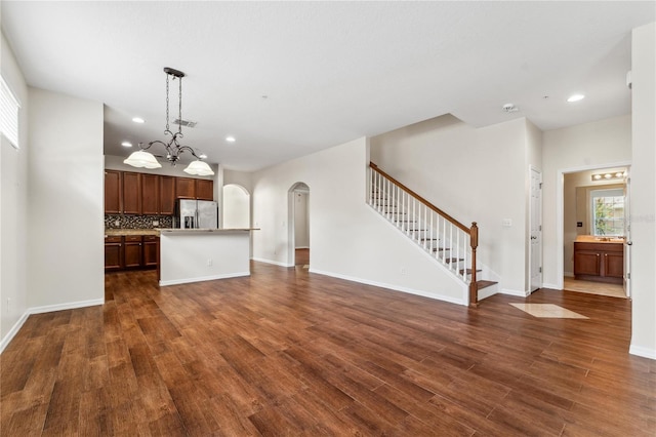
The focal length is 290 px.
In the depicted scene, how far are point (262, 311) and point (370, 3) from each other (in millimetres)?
3492

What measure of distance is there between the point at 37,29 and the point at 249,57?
1.78 meters

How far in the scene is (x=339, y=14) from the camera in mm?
2297

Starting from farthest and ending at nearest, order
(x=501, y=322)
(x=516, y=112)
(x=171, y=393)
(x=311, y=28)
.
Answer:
(x=516, y=112) > (x=501, y=322) > (x=311, y=28) > (x=171, y=393)

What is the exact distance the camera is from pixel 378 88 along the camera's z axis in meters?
3.59

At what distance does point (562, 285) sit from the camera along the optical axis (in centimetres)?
500

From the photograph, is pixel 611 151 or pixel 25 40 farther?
pixel 611 151

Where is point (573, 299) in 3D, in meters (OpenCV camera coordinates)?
(3.79, 1.24, 4.41)

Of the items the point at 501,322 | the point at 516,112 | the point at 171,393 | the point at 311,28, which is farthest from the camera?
the point at 516,112

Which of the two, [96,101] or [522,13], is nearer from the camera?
[522,13]

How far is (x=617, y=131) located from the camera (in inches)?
177

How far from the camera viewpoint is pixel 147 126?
16.3 feet

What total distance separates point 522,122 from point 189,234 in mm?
6118

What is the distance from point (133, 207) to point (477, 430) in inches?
317

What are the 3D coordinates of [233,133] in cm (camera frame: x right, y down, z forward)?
(-181, -161, 544)

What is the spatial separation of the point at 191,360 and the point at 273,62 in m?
2.95

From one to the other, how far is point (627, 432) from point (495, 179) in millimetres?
3906

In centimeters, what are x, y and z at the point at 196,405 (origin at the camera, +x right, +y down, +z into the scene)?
(-85, 120, 183)

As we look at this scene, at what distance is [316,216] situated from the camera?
6.87 metres

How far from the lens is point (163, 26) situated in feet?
7.96

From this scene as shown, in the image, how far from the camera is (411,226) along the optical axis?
564 centimetres

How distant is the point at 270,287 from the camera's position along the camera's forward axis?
514 centimetres

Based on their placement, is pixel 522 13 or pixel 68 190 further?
pixel 68 190
